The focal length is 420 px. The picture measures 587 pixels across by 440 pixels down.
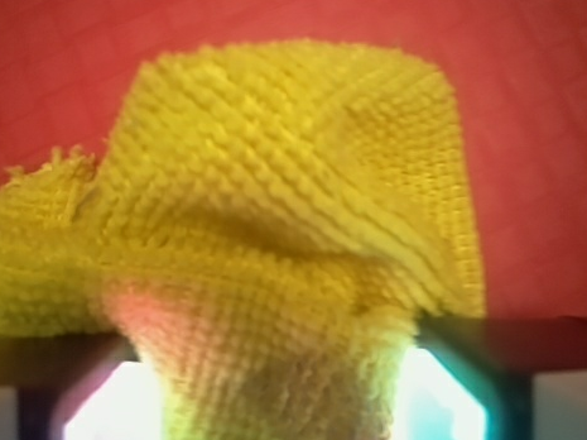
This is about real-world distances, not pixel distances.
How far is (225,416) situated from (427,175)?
0.05 metres

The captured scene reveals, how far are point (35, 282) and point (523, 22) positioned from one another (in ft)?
0.30

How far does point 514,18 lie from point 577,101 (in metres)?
0.02

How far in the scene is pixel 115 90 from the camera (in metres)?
0.07

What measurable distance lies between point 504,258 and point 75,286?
0.07m

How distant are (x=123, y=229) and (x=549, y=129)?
73 mm

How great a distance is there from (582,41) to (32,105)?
98 mm

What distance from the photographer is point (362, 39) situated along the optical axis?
0.07 meters

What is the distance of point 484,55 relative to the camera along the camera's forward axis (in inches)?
2.86

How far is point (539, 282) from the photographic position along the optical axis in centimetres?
7.2

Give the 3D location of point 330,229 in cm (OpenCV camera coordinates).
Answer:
(0.5, 0.1, 5.9)

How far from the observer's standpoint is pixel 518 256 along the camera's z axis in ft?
0.23

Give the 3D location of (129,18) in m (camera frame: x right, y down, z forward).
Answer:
(-0.028, -0.034, 0.067)

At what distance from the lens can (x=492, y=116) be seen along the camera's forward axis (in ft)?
0.24

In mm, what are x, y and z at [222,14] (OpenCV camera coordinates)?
(-12, -35, 68)

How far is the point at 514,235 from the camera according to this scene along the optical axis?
72mm

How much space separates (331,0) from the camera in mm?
70

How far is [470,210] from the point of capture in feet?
0.23
